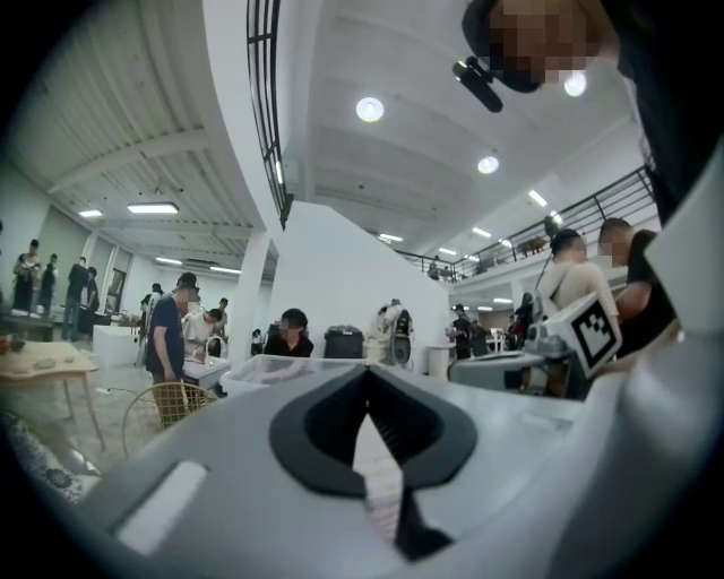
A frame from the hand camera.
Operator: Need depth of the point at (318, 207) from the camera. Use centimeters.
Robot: 371.4 centimeters
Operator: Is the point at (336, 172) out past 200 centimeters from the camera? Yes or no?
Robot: Yes
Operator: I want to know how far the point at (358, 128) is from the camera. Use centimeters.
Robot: 381.1 centimeters
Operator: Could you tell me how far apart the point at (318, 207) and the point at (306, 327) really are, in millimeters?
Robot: 3151 millimeters
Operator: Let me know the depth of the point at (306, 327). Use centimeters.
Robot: 145.6 centimeters
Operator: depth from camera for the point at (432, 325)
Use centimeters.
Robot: 385.2 centimeters
